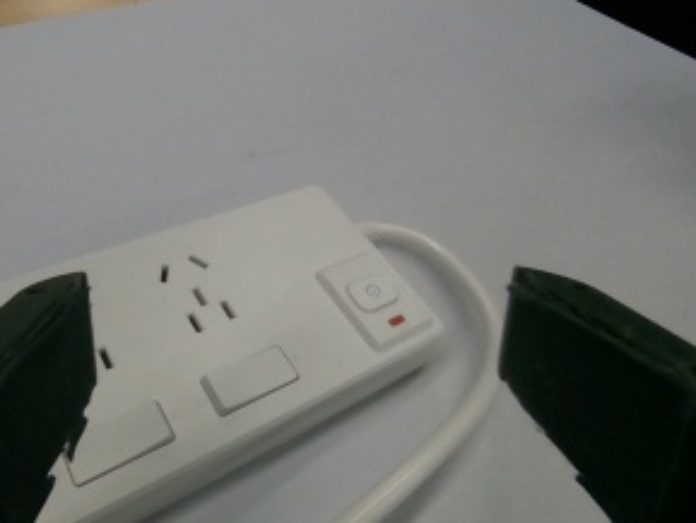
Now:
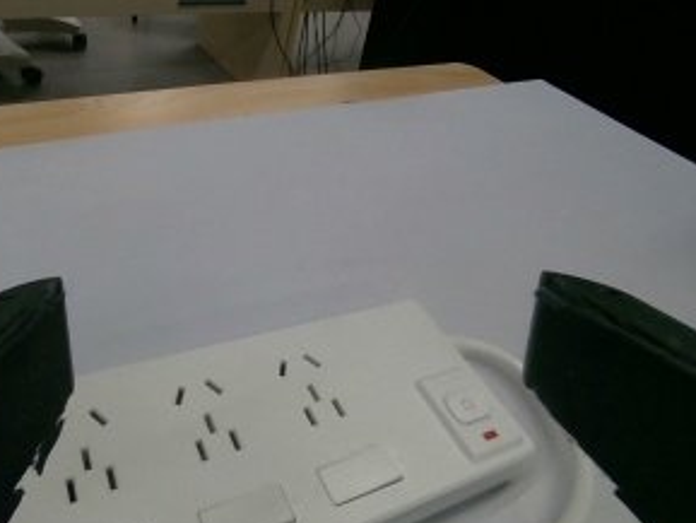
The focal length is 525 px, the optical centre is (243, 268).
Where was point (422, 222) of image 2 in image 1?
[335, 106]
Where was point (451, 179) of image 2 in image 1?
[368, 58]
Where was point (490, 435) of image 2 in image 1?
[396, 320]
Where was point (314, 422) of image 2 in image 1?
[199, 329]
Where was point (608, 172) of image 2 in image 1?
[534, 39]
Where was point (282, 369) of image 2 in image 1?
[164, 275]
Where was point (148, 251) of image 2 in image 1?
[19, 163]
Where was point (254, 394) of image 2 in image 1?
[129, 305]
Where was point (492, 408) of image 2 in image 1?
[400, 292]
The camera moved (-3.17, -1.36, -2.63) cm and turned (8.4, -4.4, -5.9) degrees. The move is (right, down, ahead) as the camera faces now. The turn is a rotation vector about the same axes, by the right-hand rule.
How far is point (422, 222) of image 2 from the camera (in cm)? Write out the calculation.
In image 1: (335, 106)
Lens distortion: small
Without the rotation = (335, 106) rotated by (-8.4, 4.4, 5.9) degrees = (386, 197)
Parallax in x = 386 - 422 = -36 px
Pixels from centre = 386 - 243 = 143 px
Depth = (focal length * move right - pixels from centre * move ahead) / parallax = (525 * (-3.17) - 143 * (-2.63)) / (-36) = (-1664.25 - (-376.09)) / (-36) = -1288.16 / (-36) = 35.8 cm
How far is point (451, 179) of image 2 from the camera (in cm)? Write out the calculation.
In image 1: (368, 58)
Lens distortion: small
Without the rotation = (368, 58) rotated by (-8.4, 4.4, 5.9) degrees = (422, 155)
Parallax in x = 422 - 451 = -29 px
Pixels from centre = 422 - 243 = 179 px
Depth = (focal length * move right - pixels from centre * move ahead) / parallax = (525 * (-3.17) - 179 * (-2.63)) / (-29) = (-1664.25 - (-470.77)) / (-29) = -1193.48 / (-29) = 41.2 cm
